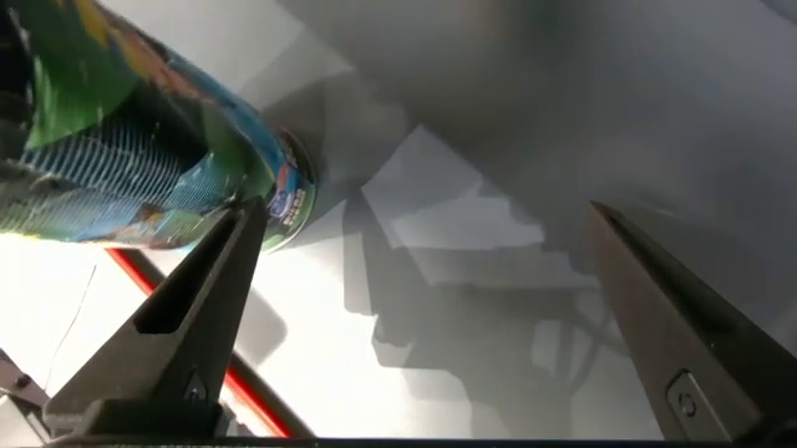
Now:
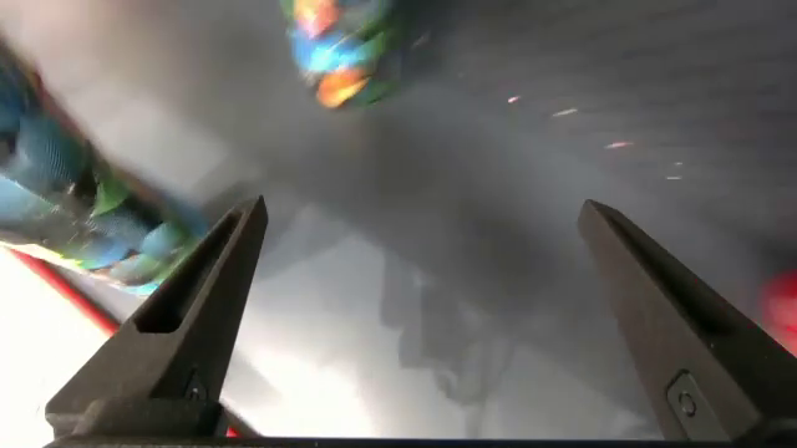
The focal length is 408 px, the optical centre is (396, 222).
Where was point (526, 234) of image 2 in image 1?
[716, 207]
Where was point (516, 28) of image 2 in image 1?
out of view
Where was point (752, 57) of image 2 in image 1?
out of view
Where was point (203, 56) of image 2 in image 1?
out of view
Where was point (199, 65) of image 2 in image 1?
out of view
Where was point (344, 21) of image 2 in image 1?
out of view
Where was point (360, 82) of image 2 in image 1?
out of view
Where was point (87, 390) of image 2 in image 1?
on the gripper
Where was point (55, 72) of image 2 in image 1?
out of view
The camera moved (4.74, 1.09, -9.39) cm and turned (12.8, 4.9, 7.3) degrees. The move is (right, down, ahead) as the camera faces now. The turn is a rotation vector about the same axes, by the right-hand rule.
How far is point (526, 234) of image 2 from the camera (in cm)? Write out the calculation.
Same point in image 1: (716, 207)
Lens distortion: small
Corrected for the turn = (716, 207) rotated by (-12.8, -4.9, -7.3) degrees = (666, 260)
Shift in x = 666 − 526 = 140 px
Pixels from centre = 666 − 396 = 270 px
Depth = (focal length × move right − pixels from centre × move ahead) ÷ shift = (408 × 4.74 − 270 × (-9.39)) ÷ 140 = (1933.92 − (-2535.3)) ÷ 140 = 4469.22 ÷ 140 = 31.9 cm
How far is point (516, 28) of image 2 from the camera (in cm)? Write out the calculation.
Same point in image 1: out of view, so can't triangulate
Depth ≈ 27.2 cm
